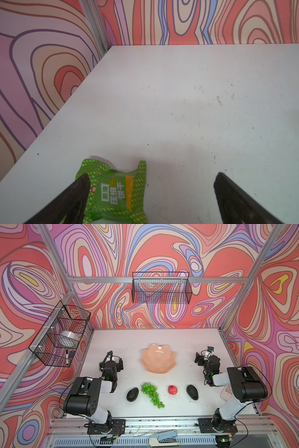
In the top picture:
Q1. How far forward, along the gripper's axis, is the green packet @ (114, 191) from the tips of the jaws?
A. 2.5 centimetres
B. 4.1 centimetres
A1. A

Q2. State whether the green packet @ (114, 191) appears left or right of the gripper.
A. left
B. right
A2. A

